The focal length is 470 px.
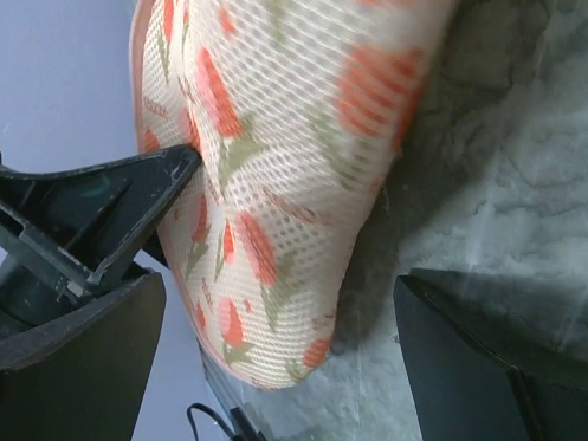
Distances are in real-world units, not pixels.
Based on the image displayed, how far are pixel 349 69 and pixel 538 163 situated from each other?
4.3 cm

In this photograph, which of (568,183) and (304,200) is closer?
(568,183)

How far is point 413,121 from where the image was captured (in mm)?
128

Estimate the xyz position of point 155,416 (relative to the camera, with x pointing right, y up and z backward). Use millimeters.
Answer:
(-206, -292, -681)

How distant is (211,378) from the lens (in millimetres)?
675

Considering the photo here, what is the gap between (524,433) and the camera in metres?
0.066

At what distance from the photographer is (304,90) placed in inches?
4.11

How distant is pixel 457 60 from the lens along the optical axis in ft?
0.356

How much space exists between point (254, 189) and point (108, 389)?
0.063 metres

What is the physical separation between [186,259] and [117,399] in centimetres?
11.0

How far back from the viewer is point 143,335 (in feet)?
0.430

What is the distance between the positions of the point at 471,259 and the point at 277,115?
62 millimetres

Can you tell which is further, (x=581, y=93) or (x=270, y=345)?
(x=270, y=345)

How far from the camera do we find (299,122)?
0.111m

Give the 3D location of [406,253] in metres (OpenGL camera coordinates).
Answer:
(0.035, -0.010, -0.146)

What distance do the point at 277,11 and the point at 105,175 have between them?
18.1 cm

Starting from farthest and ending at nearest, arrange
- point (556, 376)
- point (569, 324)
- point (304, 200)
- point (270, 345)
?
point (270, 345)
point (304, 200)
point (569, 324)
point (556, 376)

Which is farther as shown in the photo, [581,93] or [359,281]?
[359,281]

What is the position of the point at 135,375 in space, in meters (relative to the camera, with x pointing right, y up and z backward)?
(-0.043, -0.042, -0.124)

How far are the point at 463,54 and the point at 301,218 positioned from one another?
5.7 centimetres

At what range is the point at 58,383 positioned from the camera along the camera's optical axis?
0.279 ft

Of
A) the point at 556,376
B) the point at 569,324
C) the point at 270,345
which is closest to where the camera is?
the point at 556,376

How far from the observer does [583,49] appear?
0.267ft
